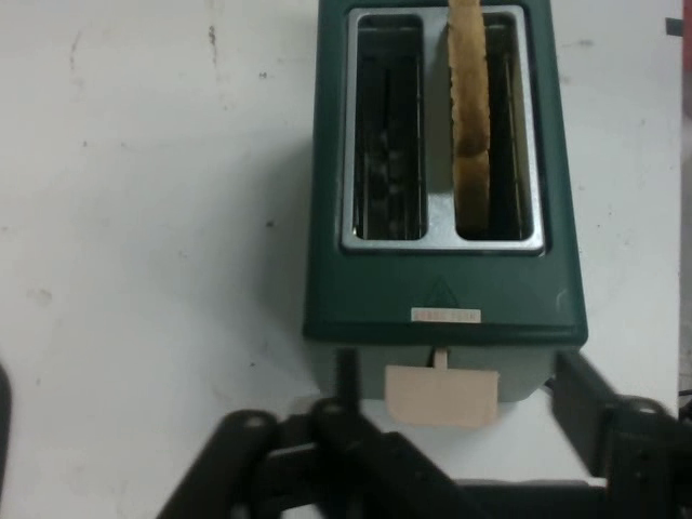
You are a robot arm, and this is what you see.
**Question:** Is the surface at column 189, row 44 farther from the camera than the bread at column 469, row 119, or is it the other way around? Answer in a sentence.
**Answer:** Of the pair the surface at column 189, row 44 and the bread at column 469, row 119, the one farther out is the surface at column 189, row 44.

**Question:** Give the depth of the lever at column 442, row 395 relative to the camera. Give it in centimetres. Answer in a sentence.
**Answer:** The depth of the lever at column 442, row 395 is 30.6 cm.

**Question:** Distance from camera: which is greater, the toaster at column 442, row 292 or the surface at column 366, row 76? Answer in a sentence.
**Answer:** When the toaster at column 442, row 292 and the surface at column 366, row 76 are compared by camera distance, the farther is the surface at column 366, row 76.

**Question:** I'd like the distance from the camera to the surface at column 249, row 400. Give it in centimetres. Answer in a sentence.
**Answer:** Relative to the camera, the surface at column 249, row 400 sits at a depth of 44.0 cm.

